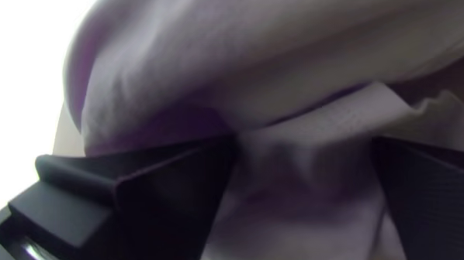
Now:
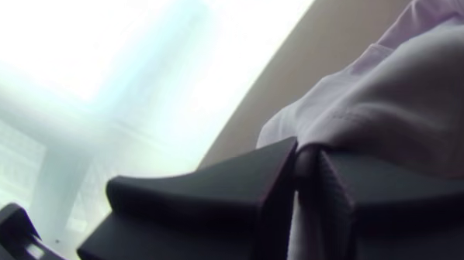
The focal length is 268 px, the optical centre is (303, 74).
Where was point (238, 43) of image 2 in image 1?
out of view
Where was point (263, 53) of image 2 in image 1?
out of view
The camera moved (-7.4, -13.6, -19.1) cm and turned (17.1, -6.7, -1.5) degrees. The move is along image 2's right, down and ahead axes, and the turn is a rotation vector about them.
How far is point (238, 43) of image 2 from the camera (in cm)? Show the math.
Same point in image 1: out of view, so can't triangulate
Depth by eye: about 66.0 cm
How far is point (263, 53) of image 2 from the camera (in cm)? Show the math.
Same point in image 1: out of view, so can't triangulate
Depth by eye: about 59.9 cm
